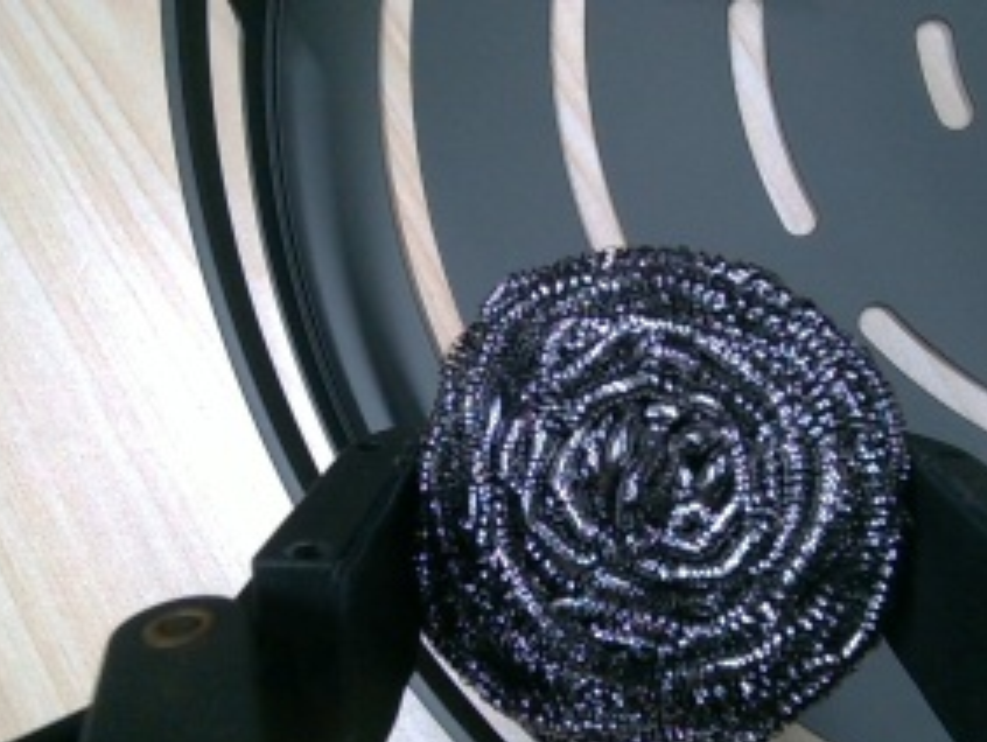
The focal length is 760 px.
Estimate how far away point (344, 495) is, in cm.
7.3
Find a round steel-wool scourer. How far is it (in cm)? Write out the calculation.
Position in the image: (663, 467)
Edges: (424, 495), (899, 513)
Apparent span = sqrt((899 - 424)^2 + (513 - 495)^2) = 475 px
Actual span ≈ 4.6 cm
Distance = focal length * actual span / apparent span = 760 * 4.6 / 475 = 7.4 cm
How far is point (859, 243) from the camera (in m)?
0.161
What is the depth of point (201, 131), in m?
0.138
